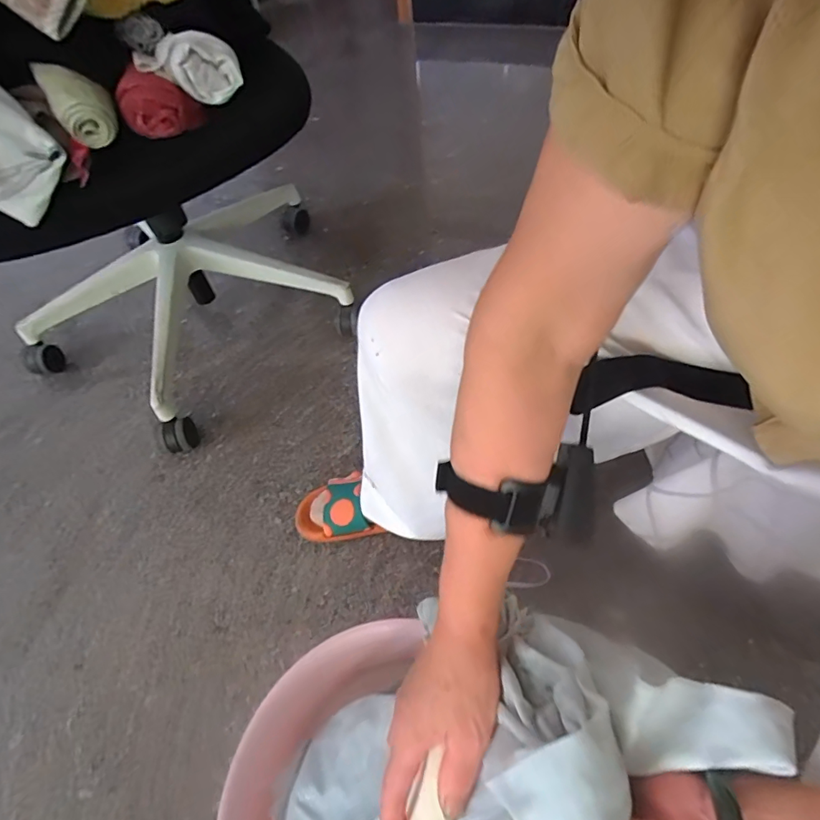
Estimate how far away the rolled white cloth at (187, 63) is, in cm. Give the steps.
Endpoints: (133, 51), (227, 102)
True span ≈ 12.7 cm
Apparent span = √((227 − 133)² + (102 − 51)²) = 107 px
Focal length ≈ 470 px
Depth = focal length × true span / apparent span = 470 × 12.7 / 107 = 55.8 cm
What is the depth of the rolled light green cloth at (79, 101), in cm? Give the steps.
Endpoints: (41, 63), (105, 147)
True span ≈ 11.9 cm
Apparent span = √((105 − 41)² + (147 − 63)²) = 106 px
Depth = focal length × true span / apparent span = 470 × 11.9 / 106 = 52.8 cm
